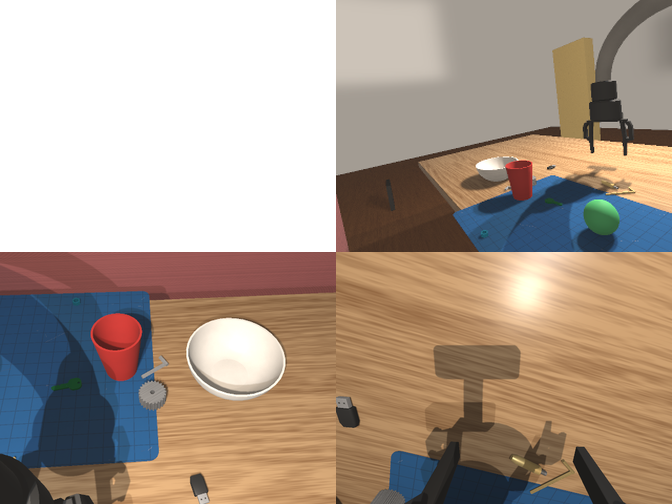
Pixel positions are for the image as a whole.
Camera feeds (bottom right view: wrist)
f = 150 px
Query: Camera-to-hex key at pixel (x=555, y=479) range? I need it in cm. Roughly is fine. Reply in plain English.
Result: Maybe 20 centimetres.
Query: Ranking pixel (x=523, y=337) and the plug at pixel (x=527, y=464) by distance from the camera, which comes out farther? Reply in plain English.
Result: The plug at pixel (x=527, y=464) is deeper.
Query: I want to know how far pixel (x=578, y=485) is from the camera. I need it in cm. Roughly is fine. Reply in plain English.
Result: Roughly 21 centimetres.
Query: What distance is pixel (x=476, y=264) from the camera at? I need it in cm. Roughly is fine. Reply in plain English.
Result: 13 centimetres.
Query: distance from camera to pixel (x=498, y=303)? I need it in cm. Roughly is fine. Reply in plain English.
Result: Maybe 13 centimetres.
